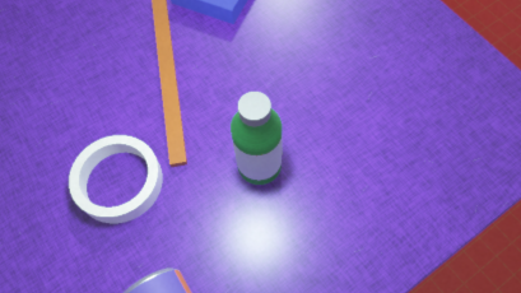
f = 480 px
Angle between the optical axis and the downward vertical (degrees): 26 deg
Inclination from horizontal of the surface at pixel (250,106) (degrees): 0 deg
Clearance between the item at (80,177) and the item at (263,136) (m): 0.087 m
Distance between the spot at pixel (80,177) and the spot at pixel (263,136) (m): 0.223 m
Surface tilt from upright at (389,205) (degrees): 90 deg
